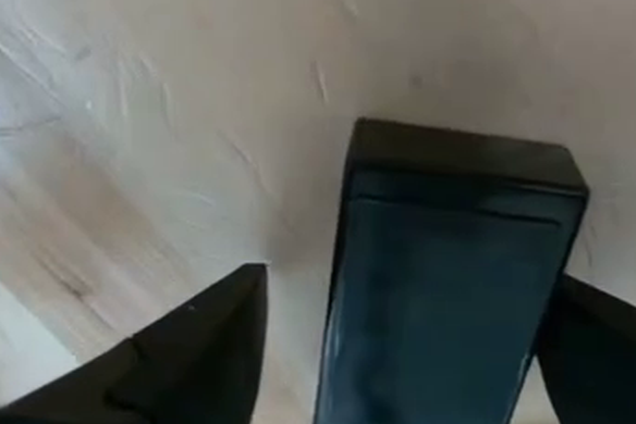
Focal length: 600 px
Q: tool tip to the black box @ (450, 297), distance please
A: 0.9 in.
